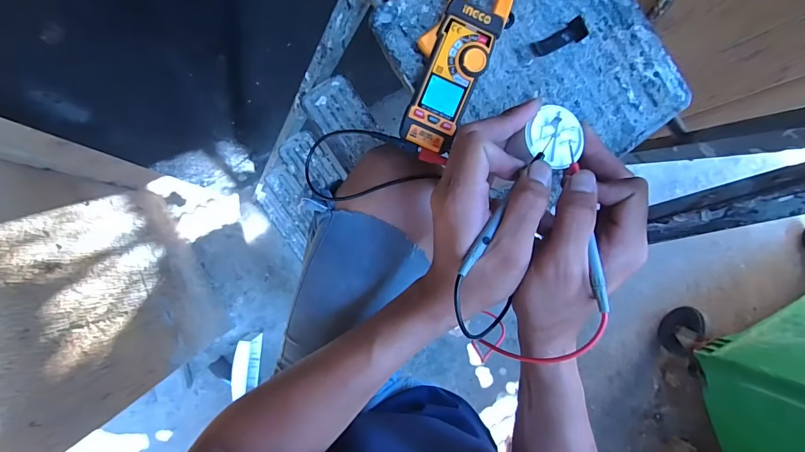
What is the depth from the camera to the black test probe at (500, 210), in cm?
27.6
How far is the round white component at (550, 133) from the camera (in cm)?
29.3
